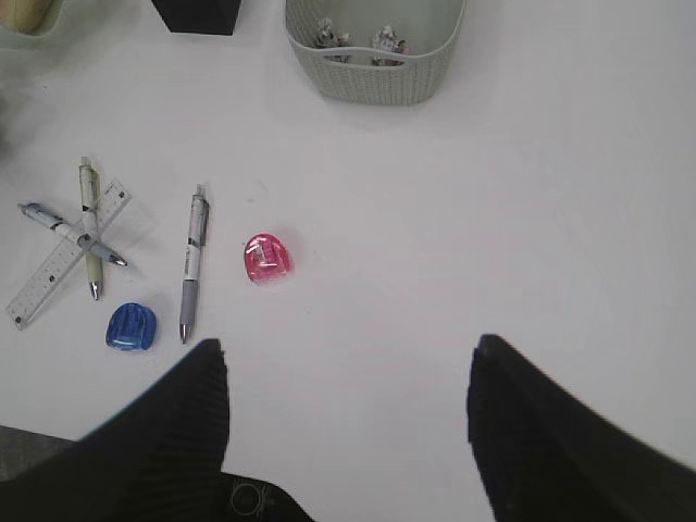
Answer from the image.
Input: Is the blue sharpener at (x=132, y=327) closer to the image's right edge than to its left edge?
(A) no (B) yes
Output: A
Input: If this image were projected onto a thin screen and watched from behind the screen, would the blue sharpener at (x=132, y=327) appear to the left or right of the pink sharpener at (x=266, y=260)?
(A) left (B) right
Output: B
